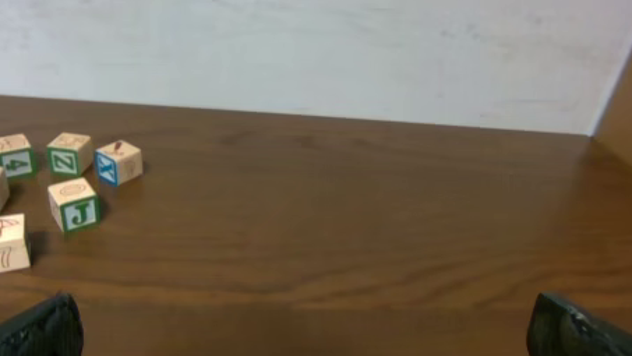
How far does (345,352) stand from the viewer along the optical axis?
0.302 m

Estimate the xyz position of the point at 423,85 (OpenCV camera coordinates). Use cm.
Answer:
(14.8, -12.8, 63.1)

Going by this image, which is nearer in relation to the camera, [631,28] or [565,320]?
[565,320]

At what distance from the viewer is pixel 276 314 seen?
0.319 meters

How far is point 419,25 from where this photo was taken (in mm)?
587

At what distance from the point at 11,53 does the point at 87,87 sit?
0.090m

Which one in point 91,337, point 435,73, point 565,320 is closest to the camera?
point 565,320

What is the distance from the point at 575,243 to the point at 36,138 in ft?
1.848

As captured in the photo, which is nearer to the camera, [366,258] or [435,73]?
[366,258]

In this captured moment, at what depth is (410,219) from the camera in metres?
0.446

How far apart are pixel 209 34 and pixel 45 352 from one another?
0.516m

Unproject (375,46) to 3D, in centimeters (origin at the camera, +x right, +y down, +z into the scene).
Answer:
(7.8, -17.1, 59.1)

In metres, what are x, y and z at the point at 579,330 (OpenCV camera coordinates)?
(0.046, 0.027, 0.081)

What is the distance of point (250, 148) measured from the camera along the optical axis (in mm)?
522

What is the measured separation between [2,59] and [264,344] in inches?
18.97

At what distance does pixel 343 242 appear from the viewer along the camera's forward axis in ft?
1.311

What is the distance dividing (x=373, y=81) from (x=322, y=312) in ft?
1.222

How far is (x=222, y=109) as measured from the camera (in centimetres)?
59.9

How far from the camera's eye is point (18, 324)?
0.078m

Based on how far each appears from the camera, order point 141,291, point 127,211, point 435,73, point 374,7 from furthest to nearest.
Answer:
point 435,73 → point 374,7 → point 127,211 → point 141,291

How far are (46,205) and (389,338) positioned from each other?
0.302m

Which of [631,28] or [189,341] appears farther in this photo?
[631,28]

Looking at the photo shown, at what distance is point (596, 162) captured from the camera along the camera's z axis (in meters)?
0.629
